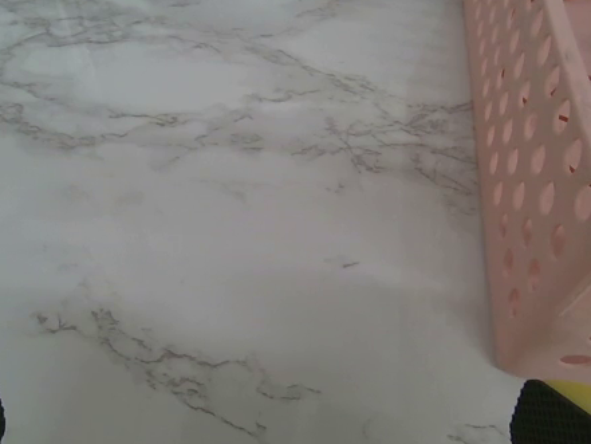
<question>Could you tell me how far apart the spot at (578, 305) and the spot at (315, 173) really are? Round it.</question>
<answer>Just about 0.12m.</answer>
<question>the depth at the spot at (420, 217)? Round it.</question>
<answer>Maybe 0.21m.</answer>
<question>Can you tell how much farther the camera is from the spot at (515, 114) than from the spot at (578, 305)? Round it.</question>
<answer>About 0.05m.</answer>
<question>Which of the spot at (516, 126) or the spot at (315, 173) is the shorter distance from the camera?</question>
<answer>The spot at (516, 126) is closer to the camera.</answer>
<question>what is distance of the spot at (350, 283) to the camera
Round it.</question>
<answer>Maybe 0.19m.</answer>
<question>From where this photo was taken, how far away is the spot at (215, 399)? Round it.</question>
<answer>Estimated at 0.16m.</answer>
